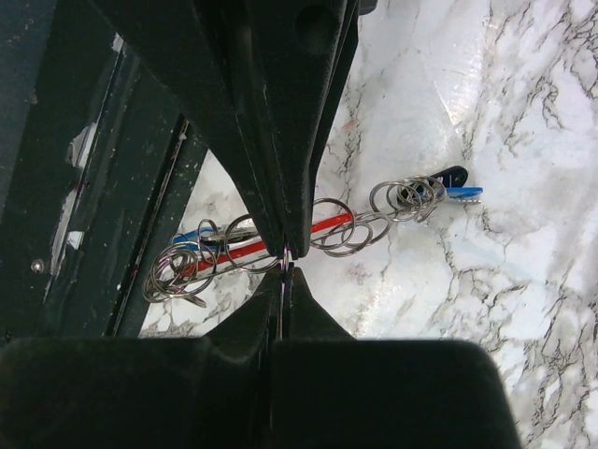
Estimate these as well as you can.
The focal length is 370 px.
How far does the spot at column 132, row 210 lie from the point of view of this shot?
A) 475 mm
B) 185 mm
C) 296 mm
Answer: C
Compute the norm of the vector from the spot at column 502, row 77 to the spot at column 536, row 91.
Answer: 23 mm
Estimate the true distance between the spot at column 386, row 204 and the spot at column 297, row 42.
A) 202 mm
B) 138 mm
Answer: A
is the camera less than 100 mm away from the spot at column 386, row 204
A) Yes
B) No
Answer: B
